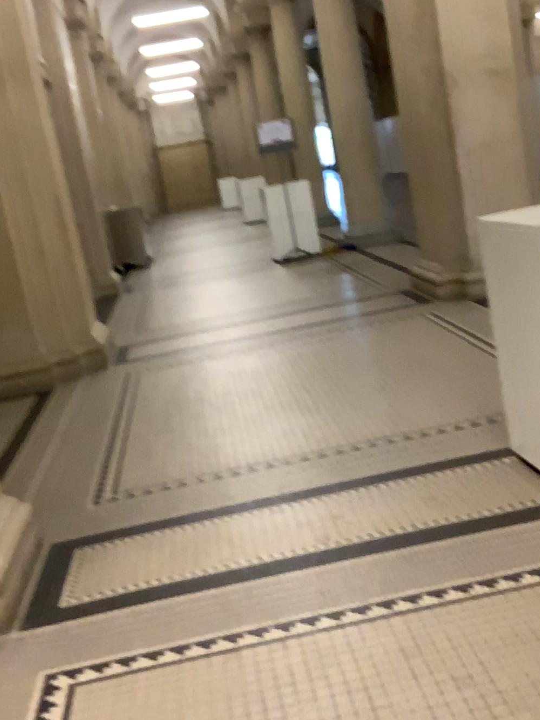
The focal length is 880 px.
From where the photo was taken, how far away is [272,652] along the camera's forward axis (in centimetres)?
254

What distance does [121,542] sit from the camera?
11.5 feet

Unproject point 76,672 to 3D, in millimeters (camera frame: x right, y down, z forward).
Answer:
(-565, 914, 2613)

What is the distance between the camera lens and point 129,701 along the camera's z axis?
7.97ft

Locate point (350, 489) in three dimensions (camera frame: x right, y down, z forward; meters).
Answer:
(0.33, 0.52, 3.60)

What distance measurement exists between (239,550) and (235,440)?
126cm

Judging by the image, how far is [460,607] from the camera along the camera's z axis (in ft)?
8.48

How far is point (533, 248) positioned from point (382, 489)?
113cm

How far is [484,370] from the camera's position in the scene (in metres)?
4.86

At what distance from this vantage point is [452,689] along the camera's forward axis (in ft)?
7.34

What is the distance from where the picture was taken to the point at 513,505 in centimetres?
317

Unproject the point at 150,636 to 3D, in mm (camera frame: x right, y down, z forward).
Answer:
(-369, 848, 2745)

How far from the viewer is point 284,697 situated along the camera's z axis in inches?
91.5

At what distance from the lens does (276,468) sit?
3.98m
